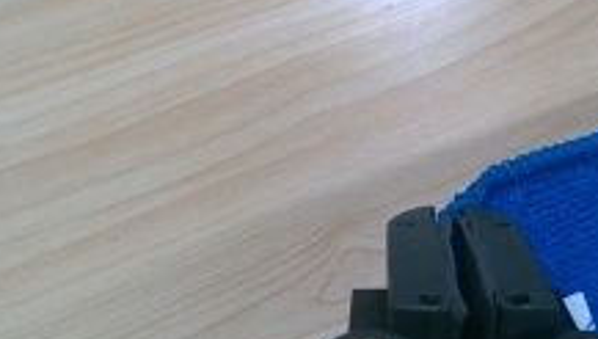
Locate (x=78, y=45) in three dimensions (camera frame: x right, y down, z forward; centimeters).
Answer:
(-8.0, -4.5, 24.0)

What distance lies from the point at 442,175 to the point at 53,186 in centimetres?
12.5

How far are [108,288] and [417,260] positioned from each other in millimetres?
120

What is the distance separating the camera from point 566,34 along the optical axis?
23.3 centimetres

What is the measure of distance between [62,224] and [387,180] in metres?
0.102

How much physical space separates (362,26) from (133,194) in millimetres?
108

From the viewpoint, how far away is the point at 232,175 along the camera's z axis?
202 millimetres

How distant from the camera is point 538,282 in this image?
0.077 metres

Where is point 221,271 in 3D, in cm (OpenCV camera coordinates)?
(-2.2, 3.1, 18.2)

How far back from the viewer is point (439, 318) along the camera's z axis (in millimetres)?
76

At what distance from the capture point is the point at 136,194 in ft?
0.656

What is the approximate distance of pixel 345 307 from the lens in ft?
0.566

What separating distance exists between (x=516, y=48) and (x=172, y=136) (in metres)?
0.134

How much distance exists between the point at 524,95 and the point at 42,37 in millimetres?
181

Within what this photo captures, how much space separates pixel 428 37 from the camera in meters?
0.235

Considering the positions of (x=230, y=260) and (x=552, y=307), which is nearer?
(x=552, y=307)

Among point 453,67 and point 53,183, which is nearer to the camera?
point 53,183

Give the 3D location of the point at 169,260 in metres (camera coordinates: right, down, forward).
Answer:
(-0.038, 0.028, 0.186)

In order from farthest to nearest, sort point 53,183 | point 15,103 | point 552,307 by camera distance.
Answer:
point 15,103 > point 53,183 > point 552,307

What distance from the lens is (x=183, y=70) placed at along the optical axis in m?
0.230

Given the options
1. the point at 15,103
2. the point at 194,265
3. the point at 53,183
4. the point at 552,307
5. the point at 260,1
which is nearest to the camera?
the point at 552,307

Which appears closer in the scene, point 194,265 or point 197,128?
point 194,265

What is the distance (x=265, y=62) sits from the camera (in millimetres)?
231
